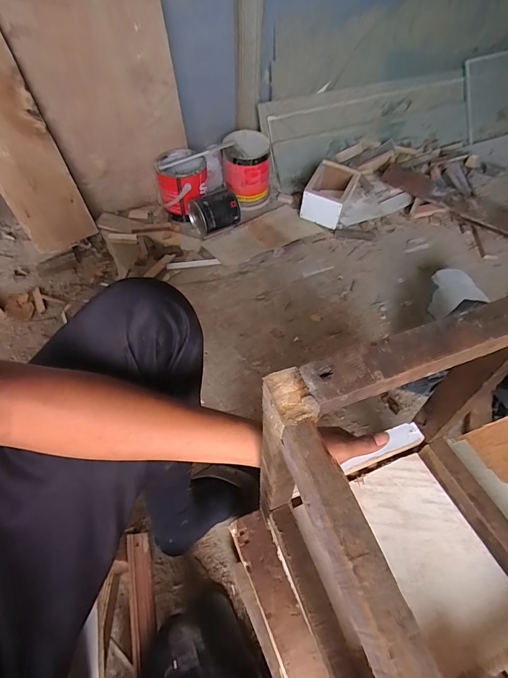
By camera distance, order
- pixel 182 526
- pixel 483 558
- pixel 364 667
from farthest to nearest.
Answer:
pixel 182 526, pixel 483 558, pixel 364 667

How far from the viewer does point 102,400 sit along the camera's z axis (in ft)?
1.009

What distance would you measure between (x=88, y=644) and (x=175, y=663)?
11.7 centimetres

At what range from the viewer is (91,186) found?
3.620 ft

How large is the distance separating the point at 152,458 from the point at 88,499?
0.087 metres

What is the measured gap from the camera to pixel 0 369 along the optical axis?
0.278 metres

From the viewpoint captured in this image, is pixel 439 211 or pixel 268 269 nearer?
pixel 268 269

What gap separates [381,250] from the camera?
111.0 cm

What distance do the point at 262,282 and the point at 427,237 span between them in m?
0.559

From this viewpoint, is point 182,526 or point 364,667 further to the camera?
point 182,526

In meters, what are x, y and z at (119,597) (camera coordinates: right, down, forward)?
(-0.231, 0.444, 0.622)

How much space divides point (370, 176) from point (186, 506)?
1.259 meters

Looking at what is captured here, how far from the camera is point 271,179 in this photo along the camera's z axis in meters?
1.254

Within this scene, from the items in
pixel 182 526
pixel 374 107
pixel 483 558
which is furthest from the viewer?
pixel 374 107

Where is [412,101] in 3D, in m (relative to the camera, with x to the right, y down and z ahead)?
(0.600, -0.901, 1.374)

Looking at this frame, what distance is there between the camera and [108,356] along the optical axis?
0.344 metres

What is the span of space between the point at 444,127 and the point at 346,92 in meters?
0.464

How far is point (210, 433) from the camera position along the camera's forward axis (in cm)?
34.8

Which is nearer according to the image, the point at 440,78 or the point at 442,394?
the point at 442,394

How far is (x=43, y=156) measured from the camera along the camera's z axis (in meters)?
0.949

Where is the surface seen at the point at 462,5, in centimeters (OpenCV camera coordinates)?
(74.1, -118.7, 128.8)

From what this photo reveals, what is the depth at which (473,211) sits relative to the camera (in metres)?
1.161

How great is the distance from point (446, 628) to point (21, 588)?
0.389 m
